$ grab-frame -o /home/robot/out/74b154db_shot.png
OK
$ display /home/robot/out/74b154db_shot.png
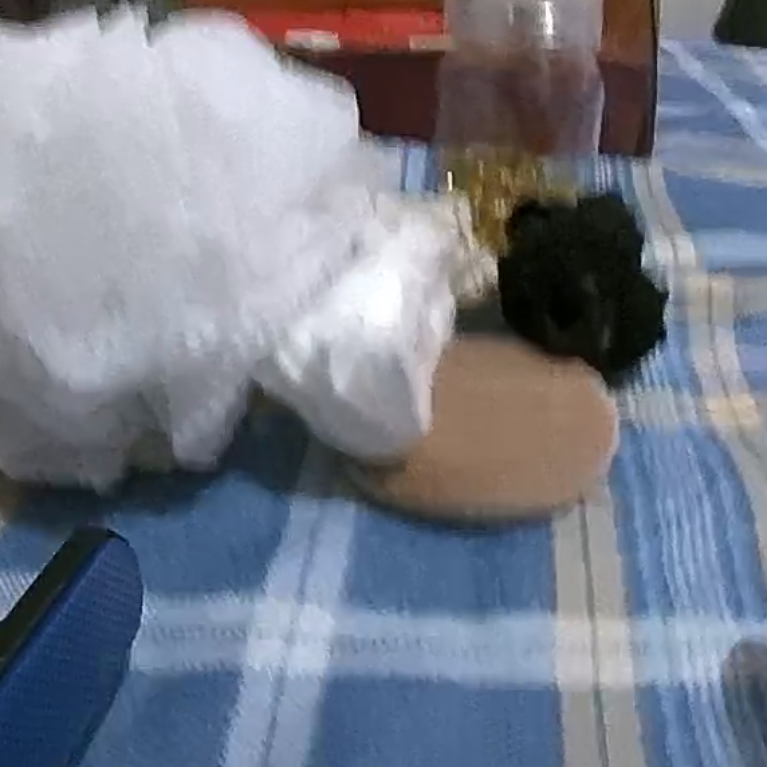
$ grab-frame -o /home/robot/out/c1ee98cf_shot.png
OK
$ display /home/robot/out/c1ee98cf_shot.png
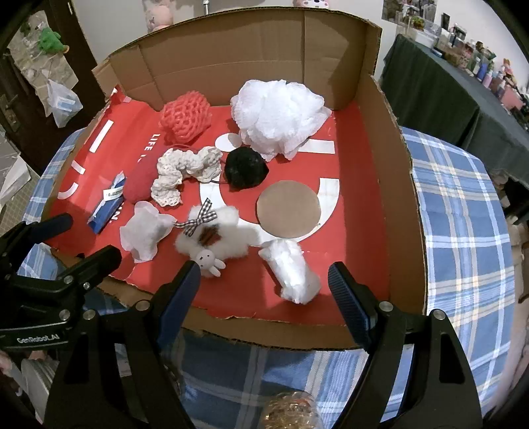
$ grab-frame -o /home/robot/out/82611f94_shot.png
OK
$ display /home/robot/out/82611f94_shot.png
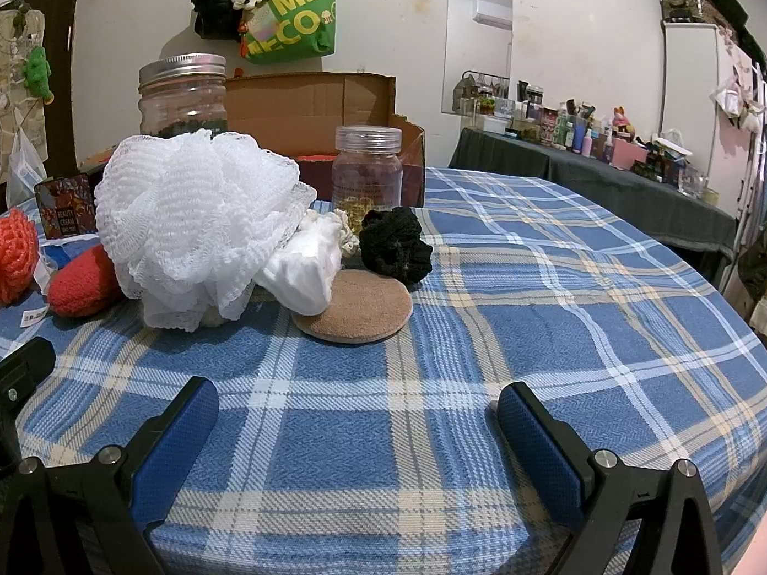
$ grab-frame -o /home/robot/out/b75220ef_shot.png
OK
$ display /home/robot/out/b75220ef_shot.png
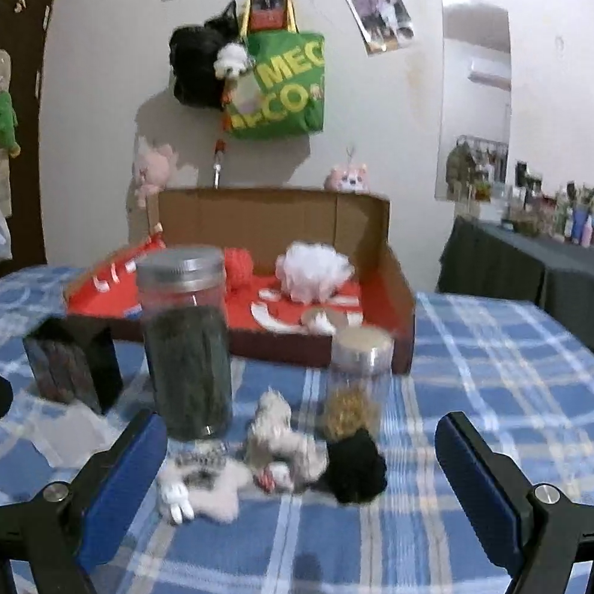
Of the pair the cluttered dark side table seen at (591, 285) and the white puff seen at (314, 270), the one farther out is the cluttered dark side table.
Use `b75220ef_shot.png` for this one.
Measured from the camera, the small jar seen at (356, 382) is 231 millimetres away.
